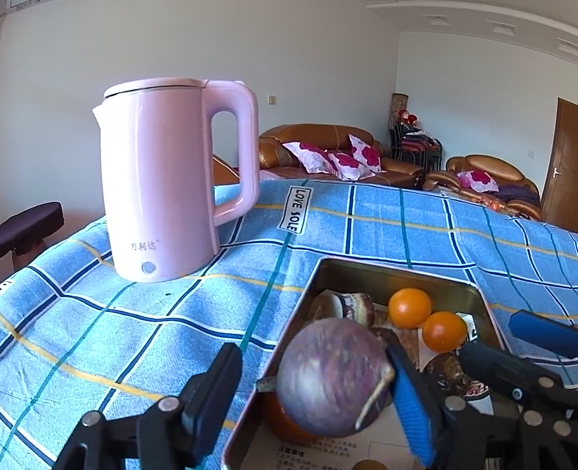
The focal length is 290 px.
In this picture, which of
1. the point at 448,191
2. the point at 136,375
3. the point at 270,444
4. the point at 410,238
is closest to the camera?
the point at 270,444

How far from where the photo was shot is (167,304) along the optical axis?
24.6 cm

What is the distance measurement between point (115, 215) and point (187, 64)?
7.267 ft

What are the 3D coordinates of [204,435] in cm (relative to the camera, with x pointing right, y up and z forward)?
(-2.7, -5.9, 6.7)

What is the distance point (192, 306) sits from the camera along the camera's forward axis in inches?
9.45

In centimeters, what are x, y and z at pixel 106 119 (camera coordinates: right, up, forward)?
(-18.9, 12.6, 23.0)

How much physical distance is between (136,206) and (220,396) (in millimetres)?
240

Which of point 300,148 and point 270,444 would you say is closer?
point 270,444

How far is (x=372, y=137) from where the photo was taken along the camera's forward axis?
3.493 m

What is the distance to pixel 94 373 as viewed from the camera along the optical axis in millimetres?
160

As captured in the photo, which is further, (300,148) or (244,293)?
(300,148)

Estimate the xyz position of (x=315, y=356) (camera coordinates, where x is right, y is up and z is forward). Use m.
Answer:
(0.009, -0.044, 0.096)

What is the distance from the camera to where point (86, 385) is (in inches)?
5.83

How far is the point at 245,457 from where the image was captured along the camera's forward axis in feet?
0.388

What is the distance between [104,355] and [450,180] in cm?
350.8

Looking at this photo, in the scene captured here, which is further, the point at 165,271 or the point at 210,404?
the point at 165,271

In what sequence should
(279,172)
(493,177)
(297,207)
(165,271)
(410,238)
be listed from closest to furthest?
1. (165,271)
2. (410,238)
3. (297,207)
4. (279,172)
5. (493,177)

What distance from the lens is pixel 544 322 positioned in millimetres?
108

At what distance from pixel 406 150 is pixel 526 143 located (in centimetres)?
184.8

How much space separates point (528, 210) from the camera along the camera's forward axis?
234.7 cm

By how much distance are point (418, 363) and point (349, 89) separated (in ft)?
12.293

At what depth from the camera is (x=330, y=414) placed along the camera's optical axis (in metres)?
0.085

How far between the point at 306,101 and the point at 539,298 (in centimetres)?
304.4
